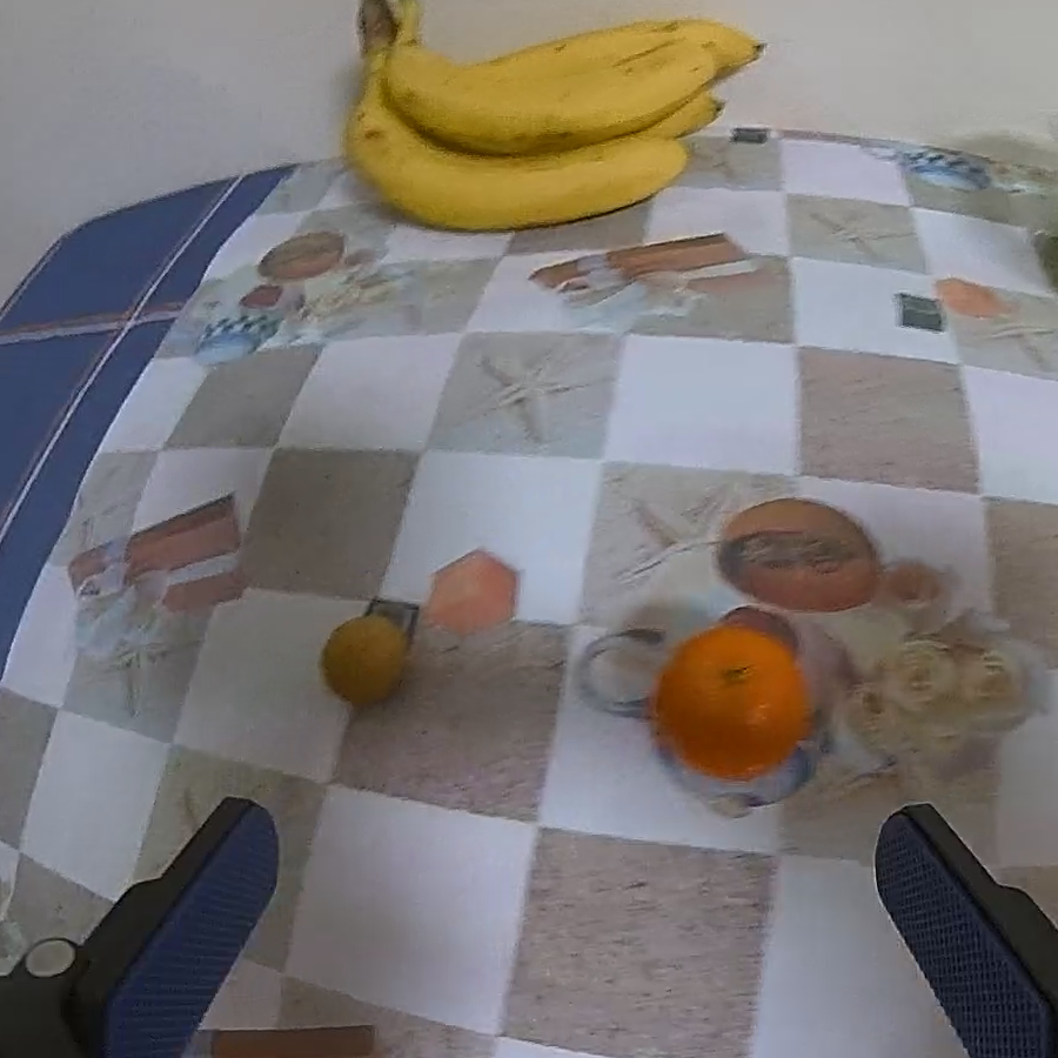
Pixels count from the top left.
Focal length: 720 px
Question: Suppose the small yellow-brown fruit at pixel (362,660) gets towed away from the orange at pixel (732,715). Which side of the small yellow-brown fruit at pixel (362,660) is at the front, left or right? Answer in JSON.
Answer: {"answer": "left"}

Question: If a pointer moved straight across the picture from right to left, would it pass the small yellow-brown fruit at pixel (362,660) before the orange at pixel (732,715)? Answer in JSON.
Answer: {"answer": "no"}

